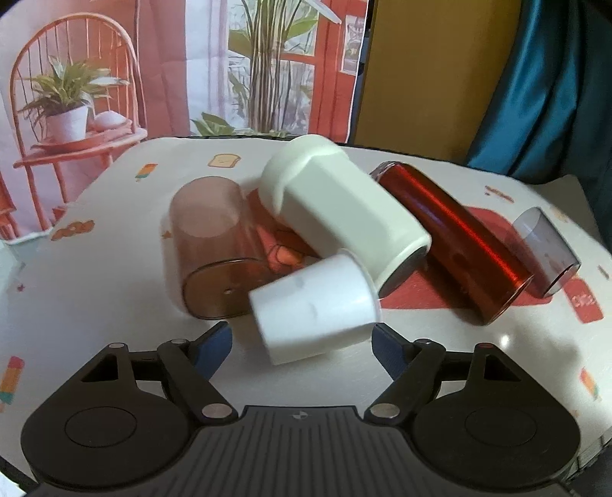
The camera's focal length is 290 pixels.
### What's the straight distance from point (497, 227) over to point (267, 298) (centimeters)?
around 35.5 cm

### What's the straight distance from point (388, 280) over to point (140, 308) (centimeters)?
around 19.4 cm

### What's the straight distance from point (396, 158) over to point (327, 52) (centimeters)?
around 31.6 cm

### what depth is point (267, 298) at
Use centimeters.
around 15.5 cm

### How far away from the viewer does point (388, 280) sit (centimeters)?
around 20.4 cm

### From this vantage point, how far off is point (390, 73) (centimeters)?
around 50.8 cm

